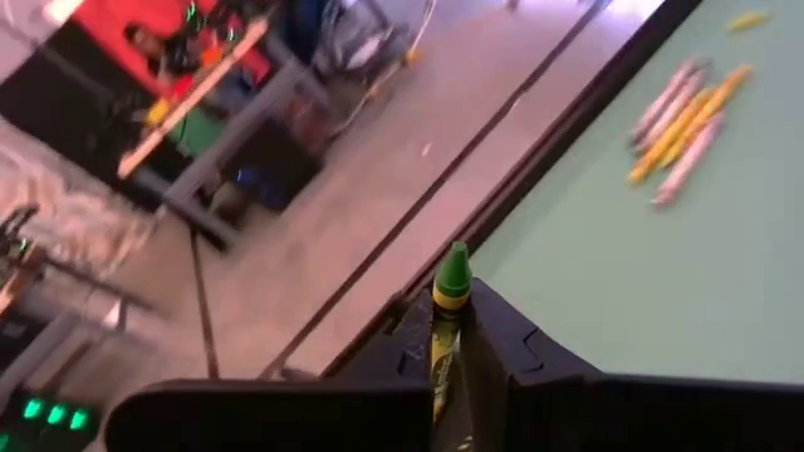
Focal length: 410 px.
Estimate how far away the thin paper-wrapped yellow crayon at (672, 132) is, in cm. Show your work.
Real size ~ 9.1 cm
Endpoints: (631, 181), (710, 88)
Size in pixels = sqrt((710 - 631)**2 + (181 - 88)**2) = 122 px
Depth = focal length * real size / size in pixels = 410 * 9.1 / 122 = 30.6 cm
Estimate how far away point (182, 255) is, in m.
2.846
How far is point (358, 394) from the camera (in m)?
0.034
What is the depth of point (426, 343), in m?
0.070
